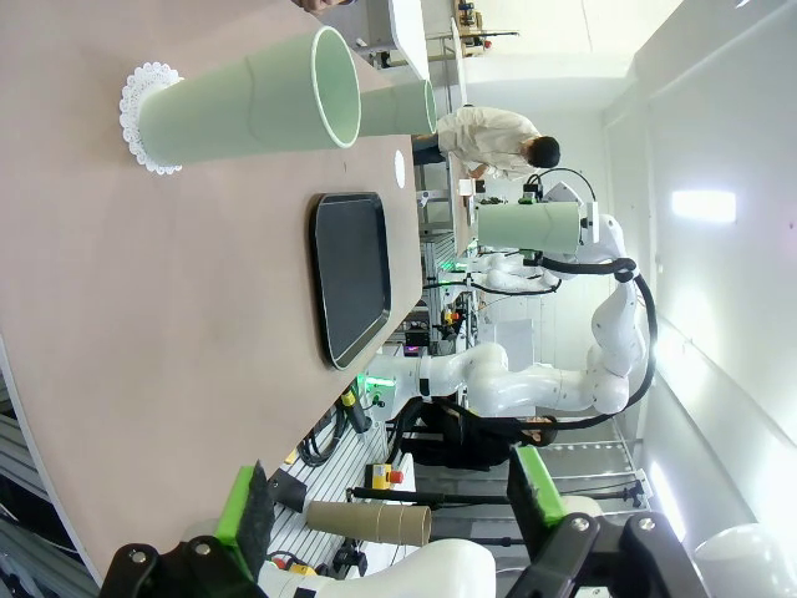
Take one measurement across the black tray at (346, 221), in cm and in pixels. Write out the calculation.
Actual size ≈ 26.1 cm
Edge pixels: (344, 193), (358, 353)
Size in the image = sqrt((358 - 344)^2 + (353 - 193)^2) = 161 px
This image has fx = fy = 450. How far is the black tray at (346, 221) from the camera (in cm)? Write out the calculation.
Depth = focal length * actual size / size in the image = 450 * 26.1 / 161 = 73.0 cm
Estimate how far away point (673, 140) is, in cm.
304.5
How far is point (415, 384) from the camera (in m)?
1.220
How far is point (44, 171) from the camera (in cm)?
20.8
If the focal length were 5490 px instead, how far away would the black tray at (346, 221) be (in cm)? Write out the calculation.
Depth = focal length * actual size / size in the image = 5490 * 26.1 / 161 = 890.0 cm
